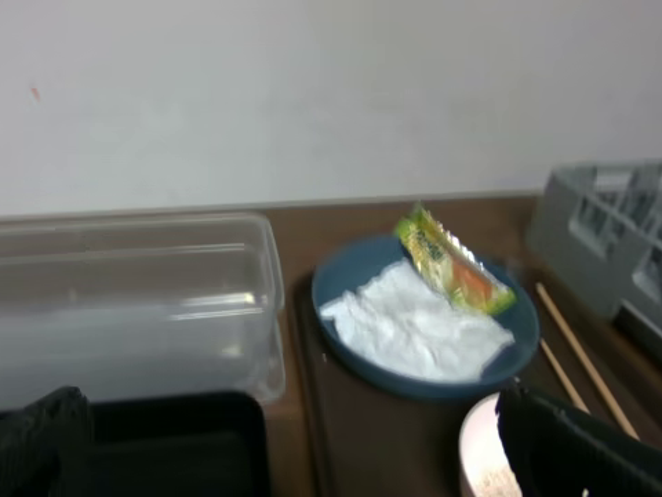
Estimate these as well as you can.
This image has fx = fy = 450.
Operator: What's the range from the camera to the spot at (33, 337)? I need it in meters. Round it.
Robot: 0.28 meters
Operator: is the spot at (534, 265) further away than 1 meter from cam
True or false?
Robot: false
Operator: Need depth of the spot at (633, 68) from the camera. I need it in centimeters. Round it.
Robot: 65 centimeters
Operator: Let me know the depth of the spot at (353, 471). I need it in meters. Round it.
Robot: 0.33 meters
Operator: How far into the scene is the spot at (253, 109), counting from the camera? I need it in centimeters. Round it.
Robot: 56 centimeters
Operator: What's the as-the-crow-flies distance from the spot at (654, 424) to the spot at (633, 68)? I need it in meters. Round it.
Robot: 0.50 meters
